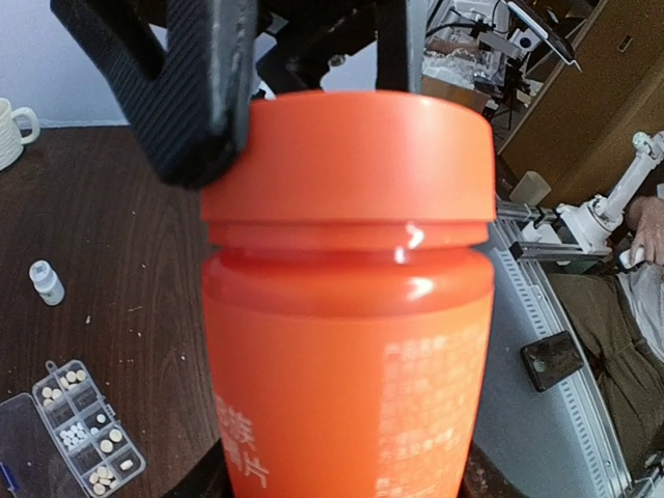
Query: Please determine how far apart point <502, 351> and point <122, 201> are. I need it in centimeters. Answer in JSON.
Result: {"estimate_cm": 58.6}
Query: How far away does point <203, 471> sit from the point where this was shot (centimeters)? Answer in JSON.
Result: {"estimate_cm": 7.0}
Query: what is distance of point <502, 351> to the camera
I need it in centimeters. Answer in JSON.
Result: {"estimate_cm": 47.6}
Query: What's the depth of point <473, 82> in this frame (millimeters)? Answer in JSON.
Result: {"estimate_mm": 668}
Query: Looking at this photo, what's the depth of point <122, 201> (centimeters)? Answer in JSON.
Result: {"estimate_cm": 41.0}
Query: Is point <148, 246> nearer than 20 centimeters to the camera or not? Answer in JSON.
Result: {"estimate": false}
